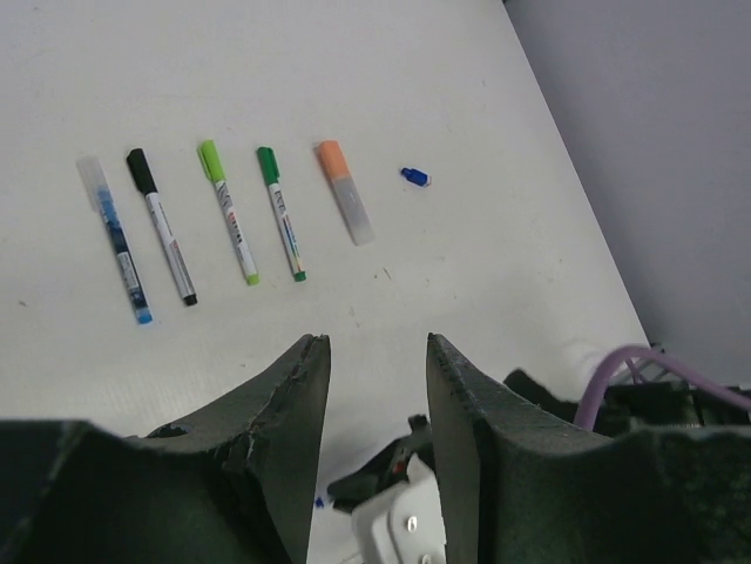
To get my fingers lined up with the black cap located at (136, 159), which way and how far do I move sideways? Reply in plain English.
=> About 8.0 inches left.
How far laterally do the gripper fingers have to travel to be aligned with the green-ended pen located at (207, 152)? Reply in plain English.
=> 6.3 inches left, approximately.
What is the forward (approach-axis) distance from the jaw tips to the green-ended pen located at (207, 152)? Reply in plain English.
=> About 11.0 inches along the axis.
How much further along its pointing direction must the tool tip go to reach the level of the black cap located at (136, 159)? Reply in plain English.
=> The black cap located at (136, 159): 9.6 inches.
